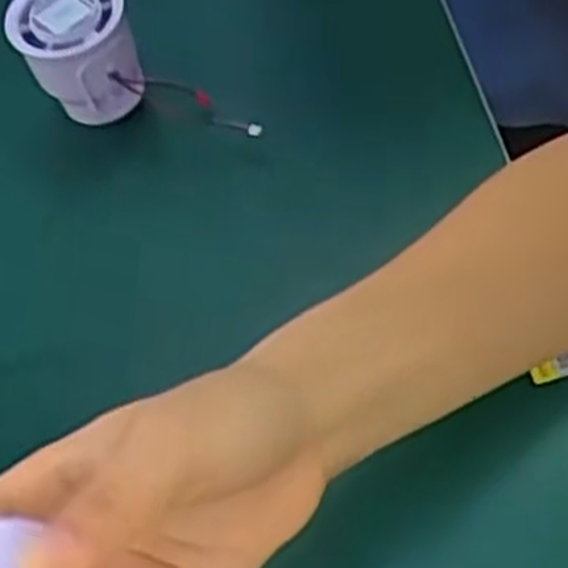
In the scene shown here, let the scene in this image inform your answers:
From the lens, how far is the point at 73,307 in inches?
19.66

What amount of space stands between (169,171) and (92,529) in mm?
291

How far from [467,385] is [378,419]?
0.045 m

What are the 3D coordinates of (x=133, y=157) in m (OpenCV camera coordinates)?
(-0.072, -0.062, 0.501)

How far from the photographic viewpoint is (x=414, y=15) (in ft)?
2.035

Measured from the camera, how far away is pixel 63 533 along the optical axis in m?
0.238

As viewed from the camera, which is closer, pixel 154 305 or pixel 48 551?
pixel 48 551

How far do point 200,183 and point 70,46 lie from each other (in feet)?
0.309

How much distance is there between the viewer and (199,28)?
0.672m

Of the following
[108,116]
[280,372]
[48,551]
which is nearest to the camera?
[48,551]

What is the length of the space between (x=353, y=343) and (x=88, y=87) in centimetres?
22.5

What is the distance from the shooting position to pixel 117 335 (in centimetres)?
50.6

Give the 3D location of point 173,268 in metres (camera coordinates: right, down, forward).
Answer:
(-0.055, -0.008, 0.518)

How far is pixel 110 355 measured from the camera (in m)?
0.502

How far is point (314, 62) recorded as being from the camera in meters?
0.666

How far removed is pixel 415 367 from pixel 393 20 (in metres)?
0.361

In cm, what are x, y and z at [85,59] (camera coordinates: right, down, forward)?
(-8.8, -10.0, 46.0)

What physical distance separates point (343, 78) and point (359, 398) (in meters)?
0.400

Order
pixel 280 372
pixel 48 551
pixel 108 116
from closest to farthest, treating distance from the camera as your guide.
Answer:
pixel 48 551 → pixel 280 372 → pixel 108 116

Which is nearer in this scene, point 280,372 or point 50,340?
point 280,372

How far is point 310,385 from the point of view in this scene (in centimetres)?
30.2

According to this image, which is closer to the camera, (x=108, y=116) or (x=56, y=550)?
(x=56, y=550)

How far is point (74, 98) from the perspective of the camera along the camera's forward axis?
19.13 inches
